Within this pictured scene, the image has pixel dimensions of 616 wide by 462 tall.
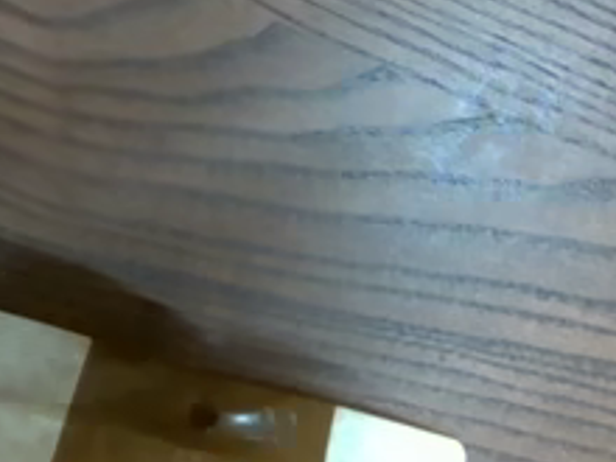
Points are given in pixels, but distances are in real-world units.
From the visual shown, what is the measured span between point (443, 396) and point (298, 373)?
43 mm

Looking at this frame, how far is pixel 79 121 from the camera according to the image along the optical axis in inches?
9.71

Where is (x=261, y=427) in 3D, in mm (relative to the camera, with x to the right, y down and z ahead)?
(-12, 52, 244)

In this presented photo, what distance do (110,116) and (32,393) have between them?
76 mm

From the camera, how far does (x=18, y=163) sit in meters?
0.247

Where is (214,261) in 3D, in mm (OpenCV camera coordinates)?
(-26, 8, 255)

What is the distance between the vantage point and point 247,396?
0.248m

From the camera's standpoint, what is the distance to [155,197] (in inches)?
9.89

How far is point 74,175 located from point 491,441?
0.464 feet

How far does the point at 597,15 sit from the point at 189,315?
0.142m

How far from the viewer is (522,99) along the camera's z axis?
0.835ft

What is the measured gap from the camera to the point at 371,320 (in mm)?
261

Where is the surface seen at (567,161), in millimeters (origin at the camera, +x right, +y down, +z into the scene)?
(73, -20, 258)

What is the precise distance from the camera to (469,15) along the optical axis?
250 mm

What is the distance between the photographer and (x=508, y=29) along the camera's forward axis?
0.251 metres

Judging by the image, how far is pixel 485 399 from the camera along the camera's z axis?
0.266 metres

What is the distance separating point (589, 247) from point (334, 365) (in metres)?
0.080

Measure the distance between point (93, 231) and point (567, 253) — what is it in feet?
0.439
